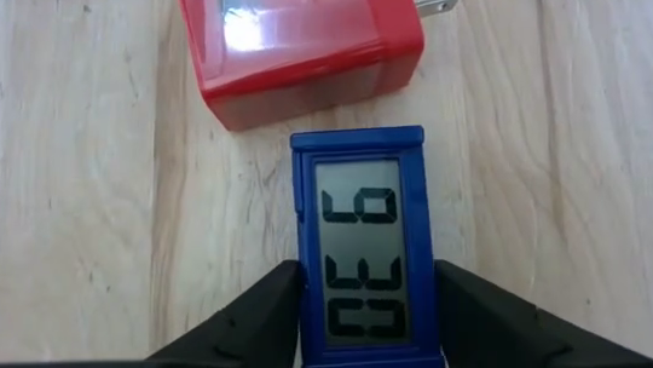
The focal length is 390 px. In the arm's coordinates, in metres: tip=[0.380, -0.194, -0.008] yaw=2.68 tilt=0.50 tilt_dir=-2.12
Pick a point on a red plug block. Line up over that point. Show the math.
Red plug block: pixel (298, 38)
Spot straight below the gripper: (362, 273)
Gap right in the image ≈ -0.018 m
Gap up in the image ≈ 0.059 m
Image right, in the arm's axes = (cos(yaw), sin(yaw)) = (cos(2.68), sin(2.68)) = (-0.895, 0.445)
Image up, in the arm's axes = (-sin(yaw), cos(yaw)) = (-0.445, -0.895)
Move = gap right · image right + gap up · image up = -0.018 · (-0.895, 0.445) + 0.059 · (-0.445, -0.895) = (-0.010, -0.061) m
Goal = tip + move = (0.380, -0.194) + (-0.010, -0.061) = (0.370, -0.255) m
Length of the move = √((-0.010)² + (-0.061)²) = 0.062 m
Lined up before moving (within 0.02 m)? 0.062 ≥ 0.02, so no
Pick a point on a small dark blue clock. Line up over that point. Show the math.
Small dark blue clock: pixel (362, 249)
Spot straight below the gripper: (362, 273)
Gap right in the image ≈ -0.002 m
Gap up in the image ≈ 0.007 m
Image right, in the arm's axes = (cos(yaw), sin(yaw)) = (cos(2.68), sin(2.68)) = (-0.895, 0.445)
Image up, in the arm's axes = (-sin(yaw), cos(yaw)) = (-0.445, -0.895)
Move = gap right · image right + gap up · image up = -0.002 · (-0.895, 0.445) + 0.007 · (-0.445, -0.895) = (-0.001, -0.007) m
Goal = tip + move = (0.380, -0.194) + (-0.001, -0.007) = (0.379, -0.201) m
Length of the move = √((-0.001)² + (-0.007)²) = 0.007 m
Lined up before moving (within 0.02 m)? 0.007 < 0.02, so yes
